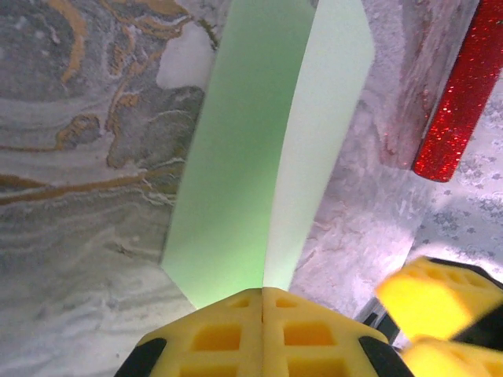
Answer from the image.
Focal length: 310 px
How far must the fingertips go to be at the red glittery tube? Reply in plain English. -> Distance from the fingertips to the red glittery tube: 29.8 cm.
